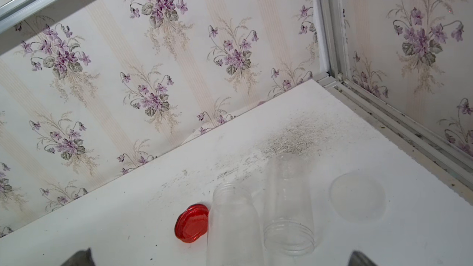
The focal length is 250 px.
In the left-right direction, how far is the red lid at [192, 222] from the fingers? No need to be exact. 5 centimetres to the left
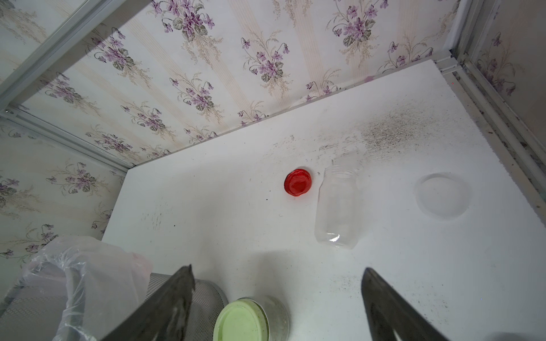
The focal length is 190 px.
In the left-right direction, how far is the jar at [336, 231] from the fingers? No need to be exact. 11 centimetres to the right
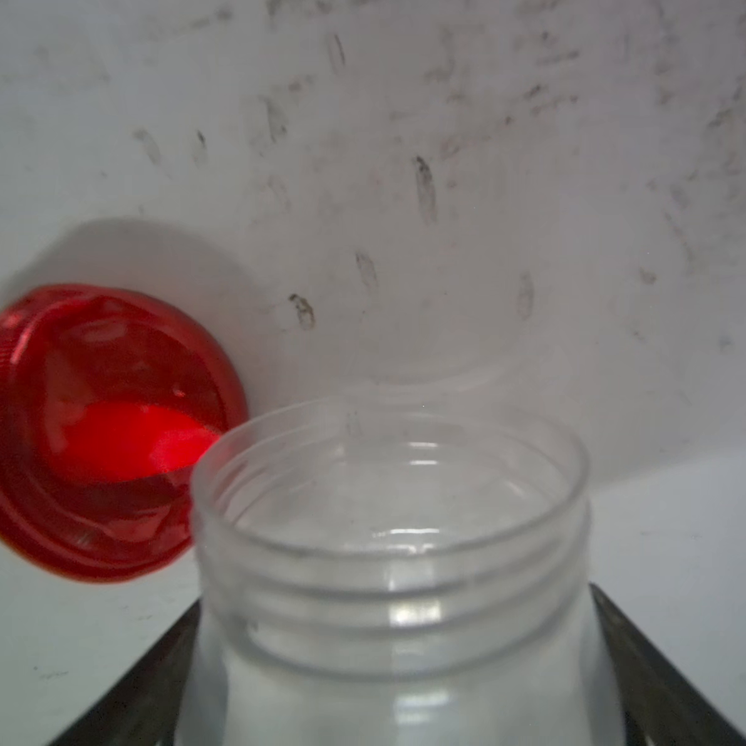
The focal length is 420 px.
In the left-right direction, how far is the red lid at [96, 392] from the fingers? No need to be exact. 8 centimetres to the left
